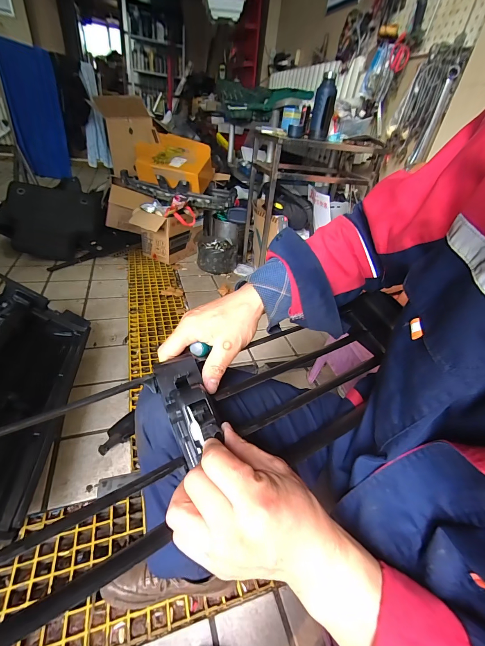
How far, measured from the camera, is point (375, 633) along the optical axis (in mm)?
203

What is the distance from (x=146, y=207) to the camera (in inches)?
75.54

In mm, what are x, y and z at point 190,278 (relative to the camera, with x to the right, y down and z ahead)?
(-343, -292, 1902)

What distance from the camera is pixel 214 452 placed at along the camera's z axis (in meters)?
0.232

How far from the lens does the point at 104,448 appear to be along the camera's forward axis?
33.67 inches

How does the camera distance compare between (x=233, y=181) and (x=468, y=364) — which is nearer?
(x=468, y=364)

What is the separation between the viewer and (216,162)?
226.3 centimetres

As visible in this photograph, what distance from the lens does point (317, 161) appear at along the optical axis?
7.374 feet

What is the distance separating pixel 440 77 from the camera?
1345 mm

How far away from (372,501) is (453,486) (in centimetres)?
7.1

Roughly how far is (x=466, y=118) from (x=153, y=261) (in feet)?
6.024

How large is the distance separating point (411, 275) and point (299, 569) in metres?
0.267

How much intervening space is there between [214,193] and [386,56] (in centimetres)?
121.1

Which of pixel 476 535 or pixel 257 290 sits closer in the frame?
pixel 476 535

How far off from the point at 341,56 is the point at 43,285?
2316 mm

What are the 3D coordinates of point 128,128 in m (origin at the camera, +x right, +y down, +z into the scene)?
(-0.895, -1.525, 2.275)

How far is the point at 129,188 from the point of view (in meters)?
2.109

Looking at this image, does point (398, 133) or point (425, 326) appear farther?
point (398, 133)

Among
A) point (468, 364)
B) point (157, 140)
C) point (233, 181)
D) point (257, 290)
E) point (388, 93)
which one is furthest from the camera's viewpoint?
point (233, 181)

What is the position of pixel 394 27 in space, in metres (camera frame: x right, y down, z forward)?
(0.768, -1.496, 1.468)

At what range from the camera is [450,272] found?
23.9 centimetres

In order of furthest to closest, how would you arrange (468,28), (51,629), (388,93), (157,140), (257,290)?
(157,140) > (388,93) > (468,28) > (51,629) > (257,290)

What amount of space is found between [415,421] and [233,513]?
168mm
